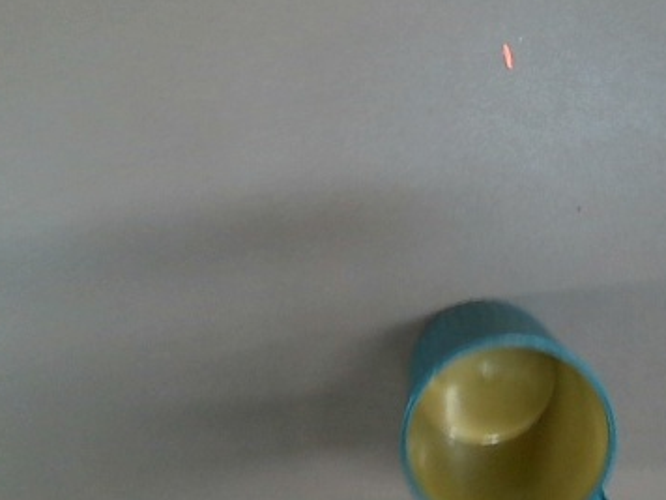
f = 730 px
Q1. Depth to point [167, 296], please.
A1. It's 37.1 centimetres away.

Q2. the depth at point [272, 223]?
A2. Approximately 36.2 centimetres.

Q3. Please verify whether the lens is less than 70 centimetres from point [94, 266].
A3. yes

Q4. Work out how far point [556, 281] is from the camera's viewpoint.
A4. Its depth is about 34.8 centimetres.

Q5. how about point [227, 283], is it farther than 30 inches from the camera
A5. no

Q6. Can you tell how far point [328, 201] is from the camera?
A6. 35.8 centimetres or so.

